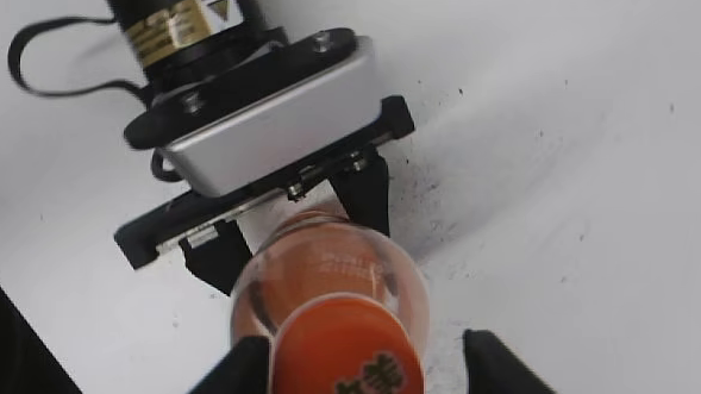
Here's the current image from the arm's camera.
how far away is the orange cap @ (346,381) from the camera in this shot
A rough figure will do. 4 in
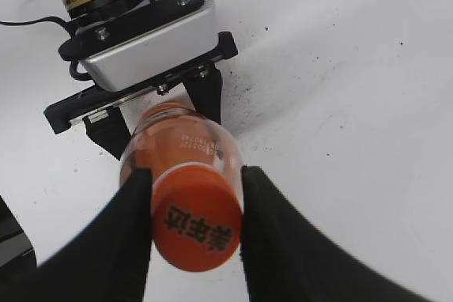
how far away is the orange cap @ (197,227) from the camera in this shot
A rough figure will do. 4 in
